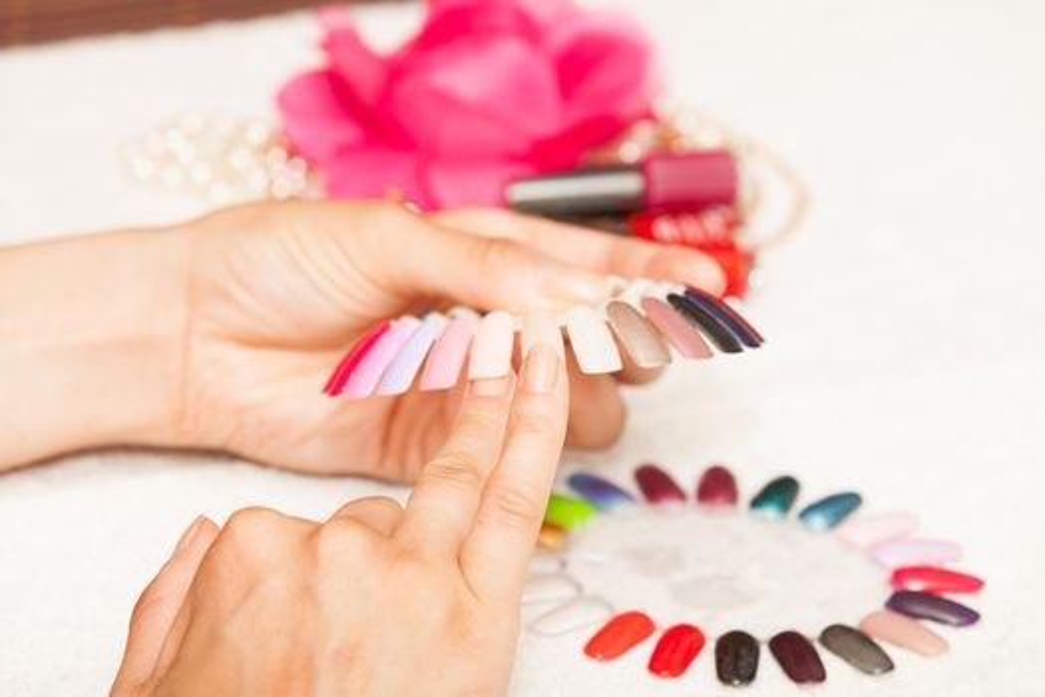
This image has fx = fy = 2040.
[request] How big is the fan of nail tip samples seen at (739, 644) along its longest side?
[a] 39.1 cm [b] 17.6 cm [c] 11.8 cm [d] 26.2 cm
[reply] [c]
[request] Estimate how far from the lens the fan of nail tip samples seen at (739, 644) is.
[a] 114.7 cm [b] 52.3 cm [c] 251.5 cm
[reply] [b]
